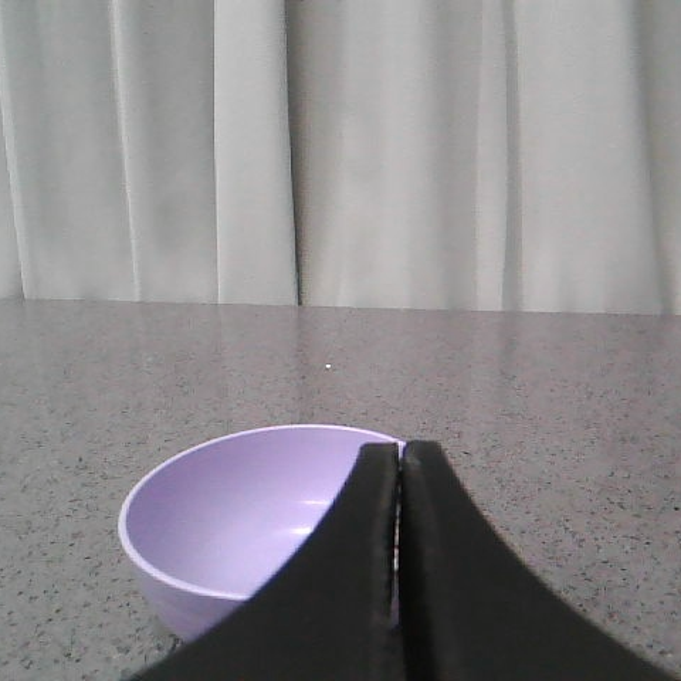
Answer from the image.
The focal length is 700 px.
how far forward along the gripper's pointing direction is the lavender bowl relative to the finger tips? Roughly 174 mm.
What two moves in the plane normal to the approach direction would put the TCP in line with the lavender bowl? 82 mm left, then 133 mm down.
